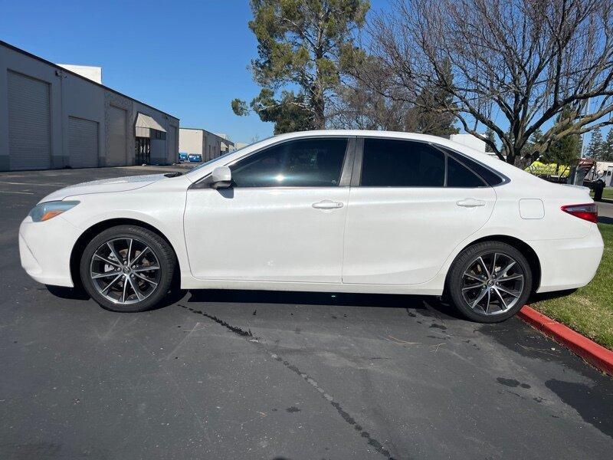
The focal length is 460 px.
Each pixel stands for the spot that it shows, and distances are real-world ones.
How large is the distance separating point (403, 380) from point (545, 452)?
0.94 metres

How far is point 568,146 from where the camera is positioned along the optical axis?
36.0 meters

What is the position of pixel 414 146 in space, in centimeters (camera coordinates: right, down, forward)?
(101, -77, 429)

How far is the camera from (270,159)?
162 inches

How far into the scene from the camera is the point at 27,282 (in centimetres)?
493

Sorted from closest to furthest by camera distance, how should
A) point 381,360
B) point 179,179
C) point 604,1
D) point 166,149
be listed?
point 381,360
point 179,179
point 604,1
point 166,149

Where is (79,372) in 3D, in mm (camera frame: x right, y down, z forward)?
(-1520, 951, 3078)

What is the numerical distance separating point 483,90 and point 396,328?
657 centimetres

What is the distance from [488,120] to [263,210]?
7378 mm

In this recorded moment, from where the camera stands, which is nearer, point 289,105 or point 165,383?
point 165,383

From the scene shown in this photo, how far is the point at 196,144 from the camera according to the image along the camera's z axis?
248 feet

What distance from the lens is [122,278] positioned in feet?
13.4

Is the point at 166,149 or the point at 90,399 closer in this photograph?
the point at 90,399

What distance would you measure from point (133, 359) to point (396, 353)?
1958 mm

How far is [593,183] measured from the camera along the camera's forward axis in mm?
28844

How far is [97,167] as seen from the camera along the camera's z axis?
34844 millimetres

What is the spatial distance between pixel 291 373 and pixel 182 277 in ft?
4.76

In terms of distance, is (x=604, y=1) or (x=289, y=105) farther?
(x=289, y=105)

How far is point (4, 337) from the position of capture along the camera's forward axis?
3.54 meters

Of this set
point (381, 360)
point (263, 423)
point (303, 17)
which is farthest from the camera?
point (303, 17)

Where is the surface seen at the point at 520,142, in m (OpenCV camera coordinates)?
(4.26, -1.73, 9.15)

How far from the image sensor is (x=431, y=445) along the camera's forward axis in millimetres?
2486

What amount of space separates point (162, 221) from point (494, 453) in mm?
2968
